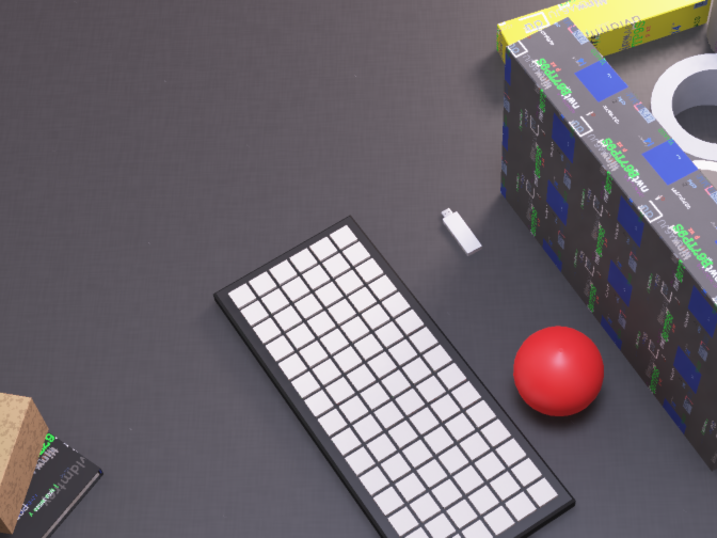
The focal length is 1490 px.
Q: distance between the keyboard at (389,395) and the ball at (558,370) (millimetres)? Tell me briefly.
Estimated: 133 millimeters.
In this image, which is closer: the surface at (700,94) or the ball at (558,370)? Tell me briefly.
The nearer one is the ball at (558,370).
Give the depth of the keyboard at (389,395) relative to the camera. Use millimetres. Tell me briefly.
Looks like 1125 millimeters.
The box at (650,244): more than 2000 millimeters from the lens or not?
Nope.
